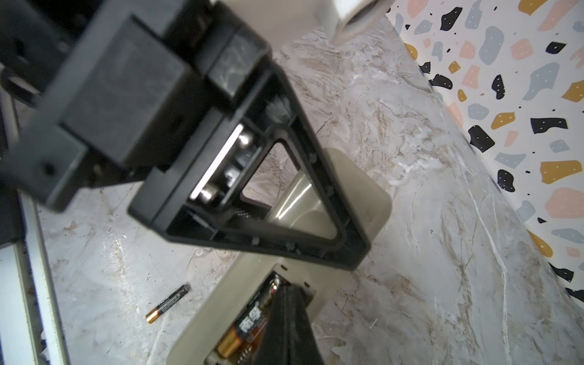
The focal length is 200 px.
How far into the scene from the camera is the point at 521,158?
0.420 m

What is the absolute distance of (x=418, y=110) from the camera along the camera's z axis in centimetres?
44.4

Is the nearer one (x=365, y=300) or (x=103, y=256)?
(x=103, y=256)

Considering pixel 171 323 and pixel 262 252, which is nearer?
pixel 262 252

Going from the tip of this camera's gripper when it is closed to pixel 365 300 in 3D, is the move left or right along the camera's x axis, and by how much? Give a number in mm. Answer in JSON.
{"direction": "right", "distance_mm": 111}

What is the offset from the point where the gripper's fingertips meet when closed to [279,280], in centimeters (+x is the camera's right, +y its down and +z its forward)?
(-0.3, -0.7, 0.1)

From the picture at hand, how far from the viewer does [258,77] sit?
63mm

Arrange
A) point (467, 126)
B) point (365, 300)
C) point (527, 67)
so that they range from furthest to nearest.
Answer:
1. point (467, 126)
2. point (527, 67)
3. point (365, 300)

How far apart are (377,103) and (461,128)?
0.244 m

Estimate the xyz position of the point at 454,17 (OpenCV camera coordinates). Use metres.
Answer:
(0.356, -0.325, 0.435)

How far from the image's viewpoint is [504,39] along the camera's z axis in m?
0.387

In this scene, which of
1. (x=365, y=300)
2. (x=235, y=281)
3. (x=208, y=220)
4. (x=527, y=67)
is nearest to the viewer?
(x=208, y=220)

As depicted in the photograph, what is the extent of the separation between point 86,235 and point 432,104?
0.640 meters

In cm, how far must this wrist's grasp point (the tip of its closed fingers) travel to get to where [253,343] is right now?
2.6

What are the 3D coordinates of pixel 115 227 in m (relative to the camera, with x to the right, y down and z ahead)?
(-0.201, 0.051, 0.240)

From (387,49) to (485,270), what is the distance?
0.468 metres

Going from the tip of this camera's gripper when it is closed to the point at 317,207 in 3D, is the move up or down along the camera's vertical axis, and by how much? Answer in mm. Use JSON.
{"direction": "up", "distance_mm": 39}

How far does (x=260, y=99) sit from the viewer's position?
0.066 meters

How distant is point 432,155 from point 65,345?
585mm

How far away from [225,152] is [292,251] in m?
0.045

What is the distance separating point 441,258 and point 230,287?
38.5cm

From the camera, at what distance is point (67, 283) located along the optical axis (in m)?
0.214

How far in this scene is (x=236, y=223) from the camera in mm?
77

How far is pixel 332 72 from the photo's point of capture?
41.0cm

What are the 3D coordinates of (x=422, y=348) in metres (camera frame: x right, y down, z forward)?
(0.191, 0.221, 0.288)

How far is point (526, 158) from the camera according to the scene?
0.415 meters

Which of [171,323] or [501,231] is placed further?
[501,231]
